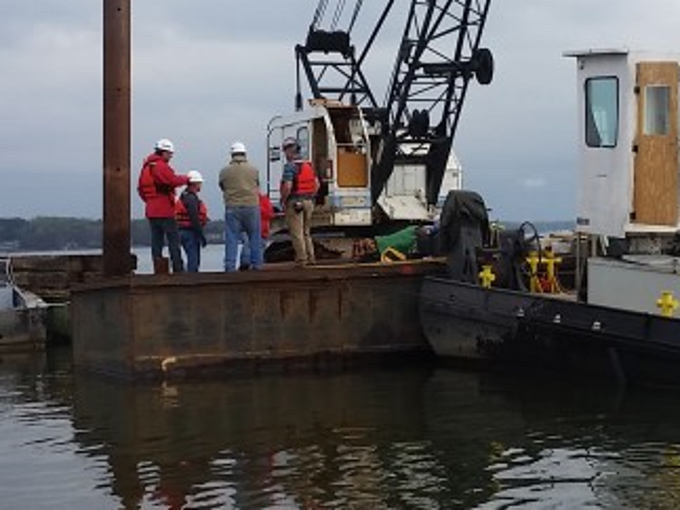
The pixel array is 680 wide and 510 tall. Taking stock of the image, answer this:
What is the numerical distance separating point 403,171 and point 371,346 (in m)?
7.05

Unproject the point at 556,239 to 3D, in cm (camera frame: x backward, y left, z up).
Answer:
(-1918, -317, 23)

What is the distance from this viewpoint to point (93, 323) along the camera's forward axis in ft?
63.9

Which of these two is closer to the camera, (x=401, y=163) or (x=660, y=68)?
(x=660, y=68)

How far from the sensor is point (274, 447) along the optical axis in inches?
511

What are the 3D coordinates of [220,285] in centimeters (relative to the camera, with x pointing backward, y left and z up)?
(-1873, 163, -41)

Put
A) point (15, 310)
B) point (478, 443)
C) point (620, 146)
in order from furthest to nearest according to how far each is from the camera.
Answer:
point (15, 310), point (620, 146), point (478, 443)

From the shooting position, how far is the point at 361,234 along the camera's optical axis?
24.4 meters

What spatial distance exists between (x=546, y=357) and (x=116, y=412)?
17.3 ft

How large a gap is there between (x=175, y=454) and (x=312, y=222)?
11501 mm

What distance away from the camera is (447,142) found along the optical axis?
26.3 m

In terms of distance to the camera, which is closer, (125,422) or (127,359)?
(125,422)

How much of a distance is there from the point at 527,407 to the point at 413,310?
4.81 meters

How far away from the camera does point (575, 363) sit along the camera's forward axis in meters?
16.1

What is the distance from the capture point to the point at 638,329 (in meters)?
14.9

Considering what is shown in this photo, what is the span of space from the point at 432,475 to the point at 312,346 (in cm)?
800

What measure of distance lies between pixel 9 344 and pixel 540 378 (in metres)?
11.4

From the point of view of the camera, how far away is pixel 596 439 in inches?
494

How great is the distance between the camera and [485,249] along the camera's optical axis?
1869 centimetres

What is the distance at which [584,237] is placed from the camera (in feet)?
60.3

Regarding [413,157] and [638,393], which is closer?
[638,393]

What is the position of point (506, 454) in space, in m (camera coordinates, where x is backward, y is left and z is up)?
(-12.14, -1.53, -1.81)

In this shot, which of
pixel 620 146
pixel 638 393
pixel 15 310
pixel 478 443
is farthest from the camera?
pixel 15 310
